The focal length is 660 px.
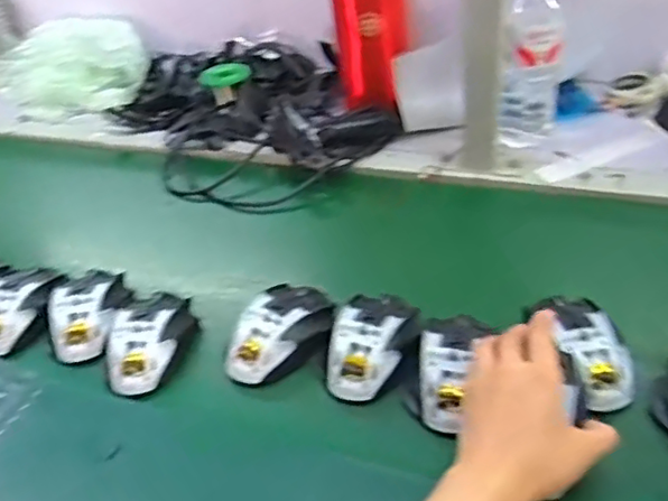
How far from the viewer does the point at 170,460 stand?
511 millimetres

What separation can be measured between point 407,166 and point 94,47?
0.56m

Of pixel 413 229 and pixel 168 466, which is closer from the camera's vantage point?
pixel 168 466

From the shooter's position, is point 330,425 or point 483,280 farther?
point 483,280

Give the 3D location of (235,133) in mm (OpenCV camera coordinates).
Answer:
(-130, -154, 876)

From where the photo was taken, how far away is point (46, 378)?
590mm

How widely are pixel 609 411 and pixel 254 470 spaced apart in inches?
10.77

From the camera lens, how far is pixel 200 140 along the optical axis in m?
0.90

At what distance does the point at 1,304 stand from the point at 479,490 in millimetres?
483

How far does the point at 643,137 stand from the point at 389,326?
18.21 inches

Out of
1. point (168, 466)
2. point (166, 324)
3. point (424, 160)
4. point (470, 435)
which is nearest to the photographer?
point (470, 435)

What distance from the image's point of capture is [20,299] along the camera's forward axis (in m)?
0.64

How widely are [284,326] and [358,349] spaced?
0.228 ft

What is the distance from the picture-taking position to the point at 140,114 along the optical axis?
98.4cm

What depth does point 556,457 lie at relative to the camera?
0.41 meters

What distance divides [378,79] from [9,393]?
575mm

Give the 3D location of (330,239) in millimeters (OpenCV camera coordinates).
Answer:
(-5, -13, 788)

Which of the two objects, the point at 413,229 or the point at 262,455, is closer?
the point at 262,455

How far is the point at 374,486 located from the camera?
0.48 meters

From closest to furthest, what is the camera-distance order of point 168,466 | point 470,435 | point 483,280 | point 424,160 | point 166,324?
point 470,435 < point 168,466 < point 166,324 < point 483,280 < point 424,160

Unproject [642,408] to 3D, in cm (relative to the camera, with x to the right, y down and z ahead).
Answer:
(23.2, 11.9, 50.3)

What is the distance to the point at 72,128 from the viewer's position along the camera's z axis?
101.8cm

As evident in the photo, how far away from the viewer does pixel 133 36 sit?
1.07m
